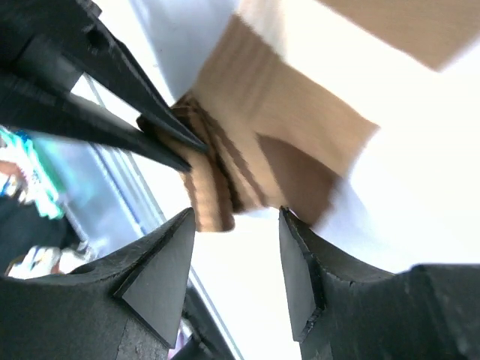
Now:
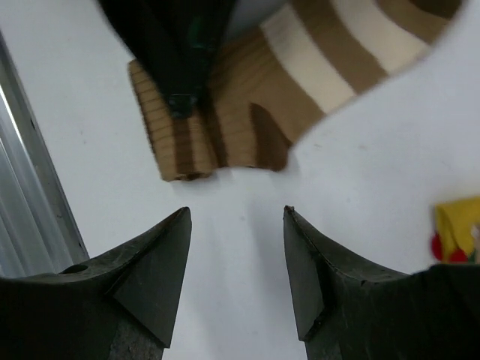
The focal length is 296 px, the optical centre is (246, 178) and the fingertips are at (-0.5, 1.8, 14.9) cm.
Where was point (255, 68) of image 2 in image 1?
[249, 77]
